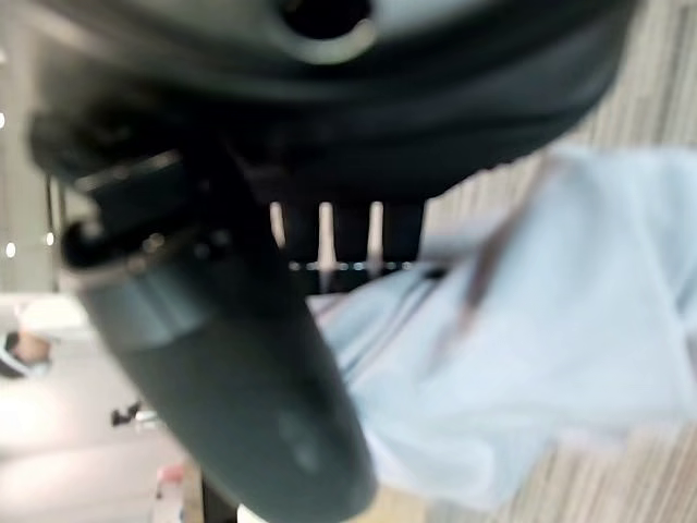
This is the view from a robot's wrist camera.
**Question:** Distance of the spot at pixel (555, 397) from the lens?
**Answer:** 0.091 m

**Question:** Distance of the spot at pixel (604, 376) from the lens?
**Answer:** 0.089 m

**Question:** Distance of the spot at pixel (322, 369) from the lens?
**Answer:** 0.074 m

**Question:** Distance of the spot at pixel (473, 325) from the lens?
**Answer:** 0.091 m

